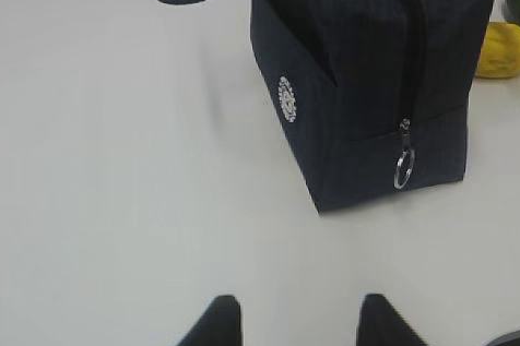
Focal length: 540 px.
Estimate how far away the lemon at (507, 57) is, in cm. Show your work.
Physical size ~ 4.9 cm
Edge pixels: (502, 79), (515, 23)
Size in the image = sqrt((515 - 502)**2 + (79 - 23)**2) = 57 px
Distance from the camera = focal length * physical size / size in the image = 540 * 4.9 / 57 = 46.4 cm
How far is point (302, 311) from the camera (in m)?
0.369
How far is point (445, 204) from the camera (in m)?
0.411
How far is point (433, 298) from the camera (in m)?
0.366
